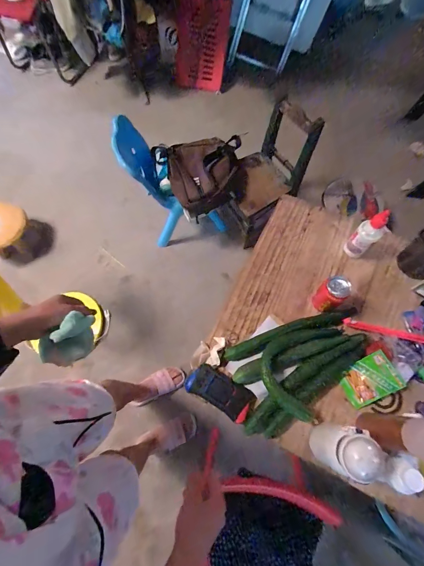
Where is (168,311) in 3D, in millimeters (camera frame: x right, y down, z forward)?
(-228, 151, 1494)

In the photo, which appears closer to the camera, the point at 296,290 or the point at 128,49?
the point at 296,290

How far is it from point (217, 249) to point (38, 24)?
1975 millimetres

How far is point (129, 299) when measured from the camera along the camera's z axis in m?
1.467

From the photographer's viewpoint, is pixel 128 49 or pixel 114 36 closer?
pixel 114 36

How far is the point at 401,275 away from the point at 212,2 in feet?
5.913

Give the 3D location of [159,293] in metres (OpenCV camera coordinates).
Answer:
(-0.278, 0.053, 1.489)

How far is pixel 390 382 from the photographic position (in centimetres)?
65.2

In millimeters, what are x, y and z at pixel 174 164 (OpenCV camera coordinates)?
(-160, -506, 1202)

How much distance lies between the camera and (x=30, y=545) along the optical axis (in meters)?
0.230

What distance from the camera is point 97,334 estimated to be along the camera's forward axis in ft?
4.282

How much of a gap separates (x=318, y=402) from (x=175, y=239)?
3.463 feet

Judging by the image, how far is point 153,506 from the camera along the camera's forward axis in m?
1.222

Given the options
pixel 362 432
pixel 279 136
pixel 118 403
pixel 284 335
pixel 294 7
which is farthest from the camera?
pixel 294 7

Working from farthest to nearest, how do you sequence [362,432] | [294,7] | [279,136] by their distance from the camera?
1. [294,7]
2. [279,136]
3. [362,432]

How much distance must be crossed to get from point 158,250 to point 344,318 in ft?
3.309

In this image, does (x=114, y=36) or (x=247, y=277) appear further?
(x=114, y=36)

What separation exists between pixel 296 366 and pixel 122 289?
3.389 feet

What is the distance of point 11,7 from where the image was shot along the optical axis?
5.990 ft

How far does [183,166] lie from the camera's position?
1.202 m

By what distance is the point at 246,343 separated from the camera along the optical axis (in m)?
0.710

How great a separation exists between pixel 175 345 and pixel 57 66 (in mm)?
2217

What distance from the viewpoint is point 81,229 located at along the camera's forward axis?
67.25 inches
